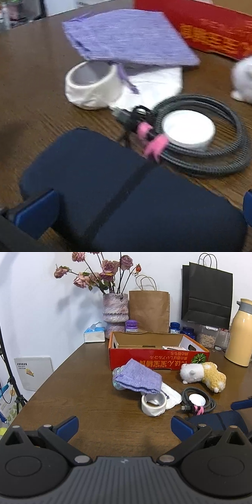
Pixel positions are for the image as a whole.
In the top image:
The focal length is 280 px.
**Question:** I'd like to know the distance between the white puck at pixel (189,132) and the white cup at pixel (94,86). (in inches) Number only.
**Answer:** 3.7

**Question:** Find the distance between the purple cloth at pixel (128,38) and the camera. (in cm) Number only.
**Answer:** 31.0

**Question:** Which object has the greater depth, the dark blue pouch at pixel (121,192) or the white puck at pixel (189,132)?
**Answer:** white puck

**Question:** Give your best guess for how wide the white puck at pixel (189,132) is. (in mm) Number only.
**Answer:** 43

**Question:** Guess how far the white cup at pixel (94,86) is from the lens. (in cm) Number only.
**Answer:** 24.8

